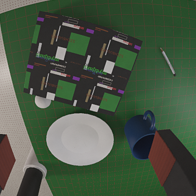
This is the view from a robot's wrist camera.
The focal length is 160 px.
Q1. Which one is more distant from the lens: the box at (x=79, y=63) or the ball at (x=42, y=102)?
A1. ball

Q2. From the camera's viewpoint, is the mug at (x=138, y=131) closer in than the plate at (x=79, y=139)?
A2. yes

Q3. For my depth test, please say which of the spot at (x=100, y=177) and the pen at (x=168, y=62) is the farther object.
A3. spot at (x=100, y=177)

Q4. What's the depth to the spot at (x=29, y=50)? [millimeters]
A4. 350

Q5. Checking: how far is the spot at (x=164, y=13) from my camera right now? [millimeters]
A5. 339

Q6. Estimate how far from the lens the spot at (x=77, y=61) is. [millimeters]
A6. 298

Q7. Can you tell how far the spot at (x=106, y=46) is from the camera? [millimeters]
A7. 292

